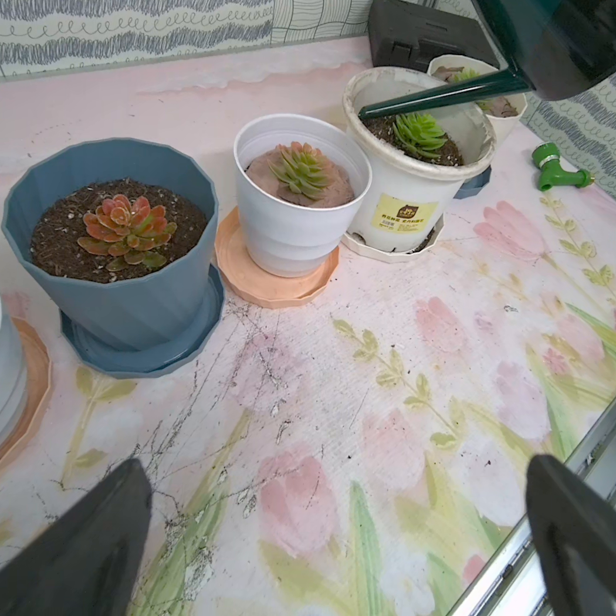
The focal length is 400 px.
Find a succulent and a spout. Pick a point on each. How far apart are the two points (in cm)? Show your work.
Succulent: pixel (128, 229), depth ≈ 29.4 cm
Spout: pixel (547, 155), depth ≈ 65.3 cm
Offset in the image plane ≈ 51.9 cm
Depth offset = 65.3 - 29.4 = 35.9 cm
Distance = √(offset in the image plane² + depth offset²) = √(51.9² + 35.9²) = 63.1 cm
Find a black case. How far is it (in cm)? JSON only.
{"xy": [413, 33], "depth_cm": 72.2}
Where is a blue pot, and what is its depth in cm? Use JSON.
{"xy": [140, 312], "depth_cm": 27.9}
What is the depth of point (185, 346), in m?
0.354
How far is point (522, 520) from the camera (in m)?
0.343
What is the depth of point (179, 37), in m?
0.633
